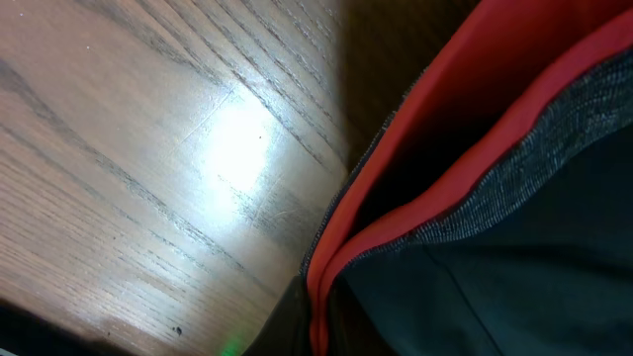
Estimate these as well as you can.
Query: What distance is the spot at pixel [301, 178] from the camera at? (in inches)
Result: About 5.5 in.
Query: Is the camera more than 4 in away from the spot at pixel [283, 290]? (Y/N)
Result: Y.
Query: Give me the range from the camera to the spot at pixel [134, 265]. (in inches)
Result: About 6.8 in.
Query: Which object lies further away from the lens, the spot at pixel [309, 157] or the spot at pixel [302, 44]?
Result: The spot at pixel [309, 157].
Query: Depth check: which is nearer the camera, the spot at pixel [86, 112] or the spot at pixel [240, 337]?
Result: The spot at pixel [86, 112].
